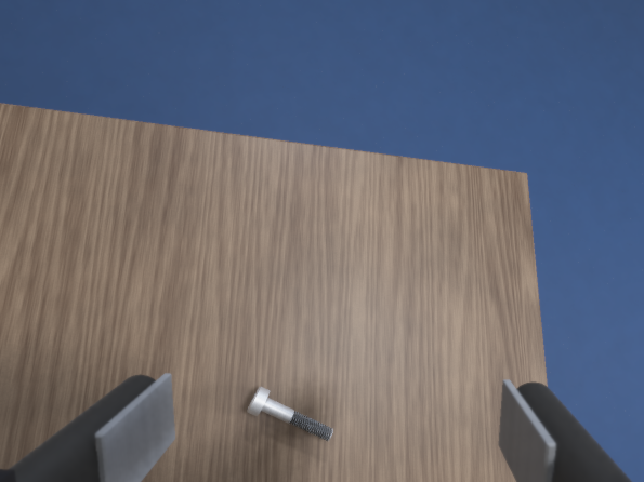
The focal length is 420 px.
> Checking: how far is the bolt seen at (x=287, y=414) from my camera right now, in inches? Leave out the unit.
9.3
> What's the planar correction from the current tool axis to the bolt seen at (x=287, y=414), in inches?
left by 1.5, down by 2.4
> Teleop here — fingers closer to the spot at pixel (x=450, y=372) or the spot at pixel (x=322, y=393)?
spot at pixel (x=322, y=393)
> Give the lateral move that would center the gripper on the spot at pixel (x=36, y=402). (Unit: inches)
left by 6.4
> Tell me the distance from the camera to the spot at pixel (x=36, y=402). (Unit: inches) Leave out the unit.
8.5
